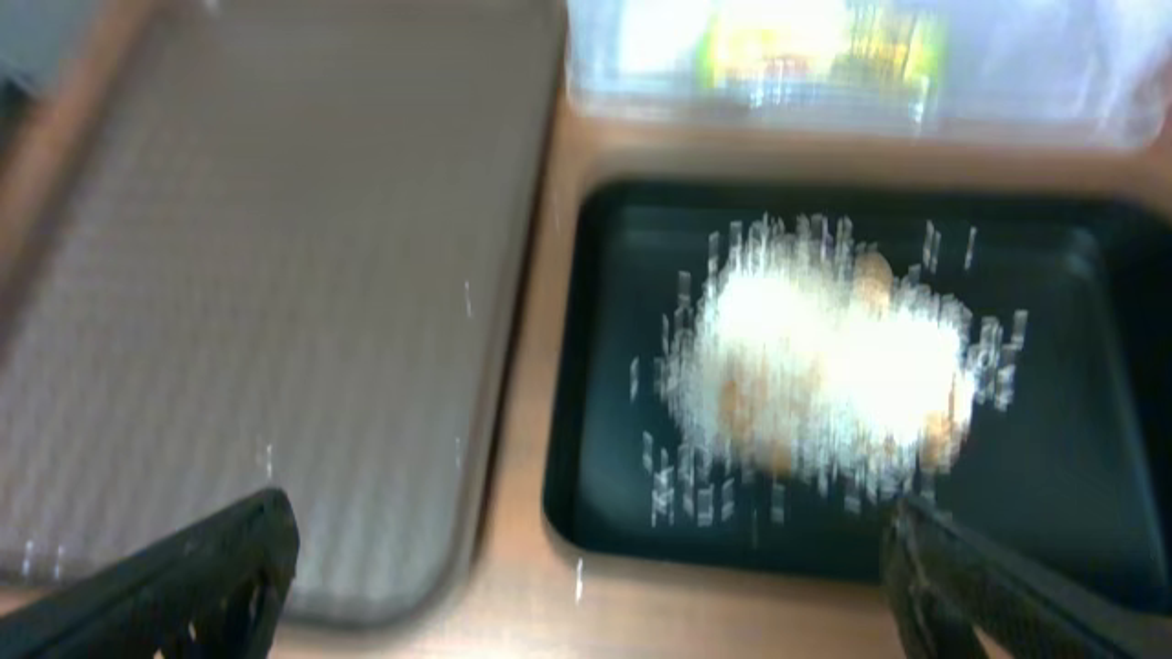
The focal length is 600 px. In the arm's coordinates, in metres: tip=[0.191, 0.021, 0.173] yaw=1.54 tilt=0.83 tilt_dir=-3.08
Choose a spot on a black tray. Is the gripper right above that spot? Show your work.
Black tray: pixel (1059, 467)
Where the gripper would land: (621, 564)
Offset right in the image ≈ 0.195 m
Offset up in the image ≈ 0.041 m
Image right, in the arm's axes = (cos(yaw), sin(yaw)) = (cos(1.54), sin(1.54)) = (0.031, 1.000)
Image up, in the arm's axes = (-sin(yaw), cos(yaw)) = (-1.000, 0.031)
Move = offset right * image right + offset up * image up = 0.195 * (0.031, 1.000) + 0.041 * (-1.000, 0.031) = (-0.035, 0.196) m
New position = tip + move = (0.191, 0.021) + (-0.035, 0.196) = (0.156, 0.217) m
Distance to move = sqrt((-0.035)^2 + 0.196^2) = 0.199 m
Lined up (within 0.02 m)? 0.199 >= 0.02, so no
